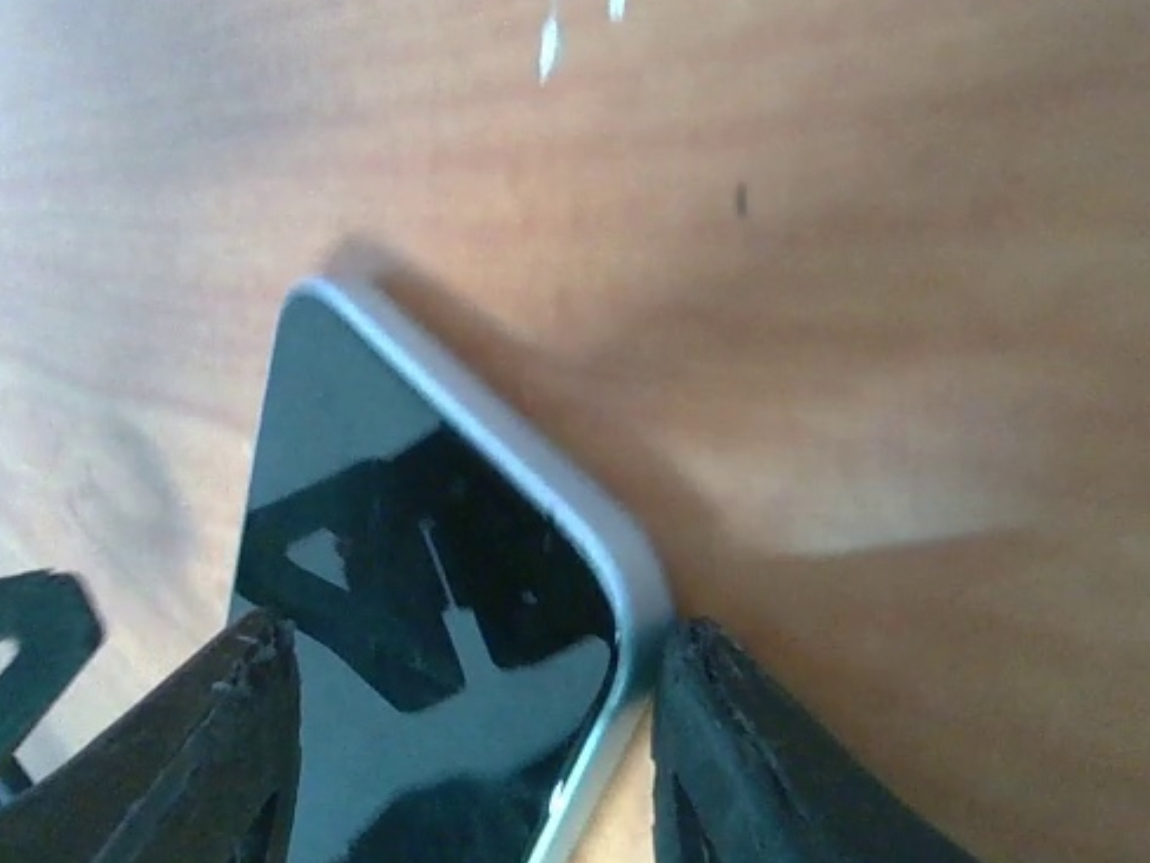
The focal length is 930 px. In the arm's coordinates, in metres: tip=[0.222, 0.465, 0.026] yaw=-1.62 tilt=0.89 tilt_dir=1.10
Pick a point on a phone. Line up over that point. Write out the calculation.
Phone: at (477, 600)
Spot straight below the gripper: (537, 629)
Offset right in the picture: about -0.010 m
Offset up in the picture: about 0.001 m
Picture right, in the arm's axes = (cos(yaw), sin(yaw)) = (cos(-1.62), sin(-1.62)) = (-0.049, -0.999)
Picture up, in the arm's axes = (-sin(yaw), cos(yaw)) = (0.999, -0.049)
Move = offset right * picture right + offset up * picture up = -0.010 * (-0.049, -0.999) + 0.001 * (0.999, -0.049) = (0.001, 0.010) m
Goal = tip + move = (0.222, 0.465) + (0.001, 0.010) = (0.223, 0.475) m
Length of the move = sqrt(0.001^2 + 0.010^2) = 0.010 m
Lined up before moving (within 0.02 m)? 0.010 < 0.02, so yes
